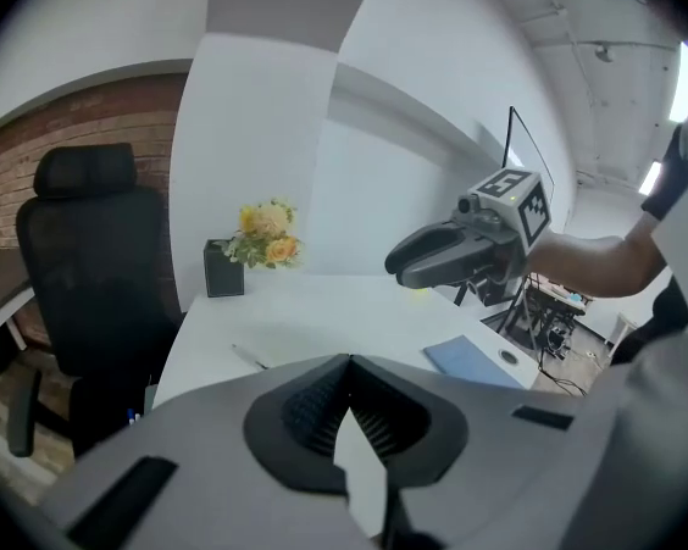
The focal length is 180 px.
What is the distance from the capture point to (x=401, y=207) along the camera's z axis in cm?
85.7

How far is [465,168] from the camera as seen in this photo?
2.929 feet

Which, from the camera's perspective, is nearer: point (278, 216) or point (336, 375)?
point (336, 375)

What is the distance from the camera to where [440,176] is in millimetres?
856

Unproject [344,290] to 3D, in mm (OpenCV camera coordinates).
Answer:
(2, 50, 574)

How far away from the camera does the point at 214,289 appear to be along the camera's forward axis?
38.4 cm

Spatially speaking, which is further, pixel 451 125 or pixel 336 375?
pixel 451 125

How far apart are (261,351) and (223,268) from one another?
213mm

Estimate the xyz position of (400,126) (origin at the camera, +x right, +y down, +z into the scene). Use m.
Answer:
(0.254, -0.672, 0.666)

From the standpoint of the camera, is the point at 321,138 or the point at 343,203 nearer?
the point at 321,138

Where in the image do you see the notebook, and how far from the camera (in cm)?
(472,359), 34.6 cm

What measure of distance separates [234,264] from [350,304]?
31.2 cm

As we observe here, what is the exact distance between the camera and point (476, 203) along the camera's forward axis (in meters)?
0.175

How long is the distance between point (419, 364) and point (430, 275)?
0.252 m

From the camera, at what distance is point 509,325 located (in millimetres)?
1998

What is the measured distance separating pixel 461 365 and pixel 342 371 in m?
0.362

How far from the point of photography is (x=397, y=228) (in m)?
0.902

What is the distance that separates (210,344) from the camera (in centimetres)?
27.6
